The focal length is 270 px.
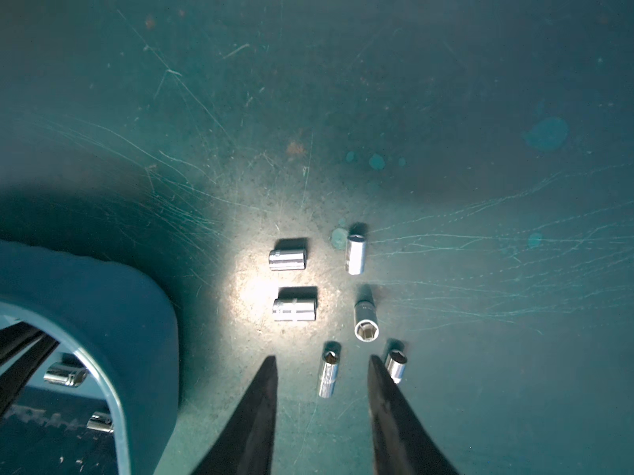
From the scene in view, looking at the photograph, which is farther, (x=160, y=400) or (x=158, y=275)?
(x=158, y=275)

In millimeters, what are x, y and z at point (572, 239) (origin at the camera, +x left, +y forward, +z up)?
(-142, 150, -1)

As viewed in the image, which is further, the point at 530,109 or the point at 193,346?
the point at 193,346

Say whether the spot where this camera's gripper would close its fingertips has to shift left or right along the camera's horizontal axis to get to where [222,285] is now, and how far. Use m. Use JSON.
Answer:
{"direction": "left", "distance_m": 0.065}

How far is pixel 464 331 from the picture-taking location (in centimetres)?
17.0

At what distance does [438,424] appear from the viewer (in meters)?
0.193

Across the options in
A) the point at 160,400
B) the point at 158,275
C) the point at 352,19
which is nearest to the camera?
the point at 352,19

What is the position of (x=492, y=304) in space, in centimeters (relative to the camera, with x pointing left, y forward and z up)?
(-10.6, 16.4, -3.8)

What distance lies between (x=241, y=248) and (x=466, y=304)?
14.2 centimetres

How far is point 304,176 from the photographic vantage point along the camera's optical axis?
14.9 centimetres

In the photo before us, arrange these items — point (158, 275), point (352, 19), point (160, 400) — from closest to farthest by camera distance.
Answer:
1. point (352, 19)
2. point (160, 400)
3. point (158, 275)

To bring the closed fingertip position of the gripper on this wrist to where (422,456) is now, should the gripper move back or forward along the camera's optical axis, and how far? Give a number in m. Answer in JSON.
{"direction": "back", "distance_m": 0.036}

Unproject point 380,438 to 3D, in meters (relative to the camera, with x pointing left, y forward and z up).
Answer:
(-0.019, 0.083, -0.057)

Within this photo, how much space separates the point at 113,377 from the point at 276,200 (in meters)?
0.107

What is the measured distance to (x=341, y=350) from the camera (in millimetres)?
181

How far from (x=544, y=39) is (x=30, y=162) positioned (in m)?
0.286

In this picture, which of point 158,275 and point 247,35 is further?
point 158,275

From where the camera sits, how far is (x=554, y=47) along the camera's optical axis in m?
0.125

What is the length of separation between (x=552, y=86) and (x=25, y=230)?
31.4cm

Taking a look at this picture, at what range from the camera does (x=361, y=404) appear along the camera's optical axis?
0.631 feet

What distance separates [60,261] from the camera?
14.1 cm

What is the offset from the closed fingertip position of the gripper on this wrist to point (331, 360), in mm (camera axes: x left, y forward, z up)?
(-5, 81, -26)

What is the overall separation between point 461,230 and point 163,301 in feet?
0.597

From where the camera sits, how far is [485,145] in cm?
13.9

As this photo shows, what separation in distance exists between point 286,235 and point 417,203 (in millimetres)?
77

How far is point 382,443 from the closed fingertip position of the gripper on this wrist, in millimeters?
23

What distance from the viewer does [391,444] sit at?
0.239 feet
